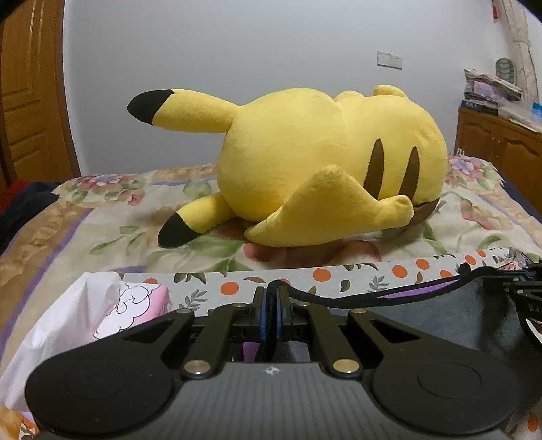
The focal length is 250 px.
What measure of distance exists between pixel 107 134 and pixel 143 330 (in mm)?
1648

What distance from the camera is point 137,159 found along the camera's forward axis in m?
1.341

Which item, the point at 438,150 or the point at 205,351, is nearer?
the point at 205,351

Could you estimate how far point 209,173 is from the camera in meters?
0.630

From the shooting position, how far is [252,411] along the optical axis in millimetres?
44

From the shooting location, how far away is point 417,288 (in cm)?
25.4

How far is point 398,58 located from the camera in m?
1.090

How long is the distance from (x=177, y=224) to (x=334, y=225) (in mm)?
238

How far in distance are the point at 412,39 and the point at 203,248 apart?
65.61 inches

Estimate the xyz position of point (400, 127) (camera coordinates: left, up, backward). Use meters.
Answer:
(-0.193, 0.163, -0.321)

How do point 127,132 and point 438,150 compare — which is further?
point 127,132

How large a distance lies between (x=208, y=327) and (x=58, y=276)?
378mm

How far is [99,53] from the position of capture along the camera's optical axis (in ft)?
3.033

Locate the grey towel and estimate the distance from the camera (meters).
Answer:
(440, 314), 0.212 meters

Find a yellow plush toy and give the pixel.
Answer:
(321, 162)

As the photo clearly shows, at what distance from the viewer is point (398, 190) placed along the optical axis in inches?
13.36

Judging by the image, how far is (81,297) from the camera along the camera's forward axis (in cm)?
13.0

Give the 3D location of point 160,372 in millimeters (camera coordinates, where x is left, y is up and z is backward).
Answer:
(29, -36, -53)

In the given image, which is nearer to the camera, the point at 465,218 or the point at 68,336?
the point at 68,336

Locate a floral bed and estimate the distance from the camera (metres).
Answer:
(111,230), 0.412 metres
